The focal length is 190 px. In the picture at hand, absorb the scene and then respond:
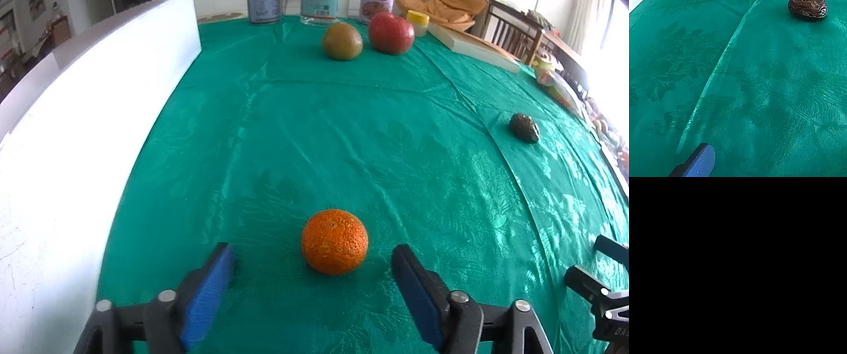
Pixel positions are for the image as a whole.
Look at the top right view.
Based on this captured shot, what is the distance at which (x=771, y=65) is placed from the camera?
15.5 centimetres

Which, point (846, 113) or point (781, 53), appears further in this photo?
point (781, 53)

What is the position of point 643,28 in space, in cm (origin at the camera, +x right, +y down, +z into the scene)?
(-17.2, -9.9, 28.1)

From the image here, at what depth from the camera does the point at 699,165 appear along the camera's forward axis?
96 millimetres

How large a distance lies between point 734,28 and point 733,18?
0.92 inches

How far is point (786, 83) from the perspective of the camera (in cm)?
13.9

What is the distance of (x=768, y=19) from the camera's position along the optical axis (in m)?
0.201

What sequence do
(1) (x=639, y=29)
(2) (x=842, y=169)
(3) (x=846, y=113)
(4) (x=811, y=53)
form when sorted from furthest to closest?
(1) (x=639, y=29), (4) (x=811, y=53), (3) (x=846, y=113), (2) (x=842, y=169)

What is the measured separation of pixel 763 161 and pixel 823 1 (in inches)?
6.95

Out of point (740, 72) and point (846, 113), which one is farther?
point (740, 72)

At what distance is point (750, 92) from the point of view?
14.3 centimetres

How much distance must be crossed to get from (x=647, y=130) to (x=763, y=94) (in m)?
0.106

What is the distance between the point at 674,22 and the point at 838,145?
0.860ft

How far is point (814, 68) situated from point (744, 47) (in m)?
0.072

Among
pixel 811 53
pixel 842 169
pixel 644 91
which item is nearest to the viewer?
pixel 842 169

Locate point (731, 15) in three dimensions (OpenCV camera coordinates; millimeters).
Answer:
(-13, -93, 226)

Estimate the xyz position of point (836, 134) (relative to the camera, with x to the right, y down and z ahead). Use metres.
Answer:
(0.063, 0.030, 0.105)

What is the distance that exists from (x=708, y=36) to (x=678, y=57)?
0.042 meters

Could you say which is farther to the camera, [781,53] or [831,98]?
[781,53]

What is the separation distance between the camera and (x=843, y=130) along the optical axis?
0.344 ft

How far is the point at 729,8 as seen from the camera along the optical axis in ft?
0.790

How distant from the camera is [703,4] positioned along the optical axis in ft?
0.887

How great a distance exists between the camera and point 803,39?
0.167 metres
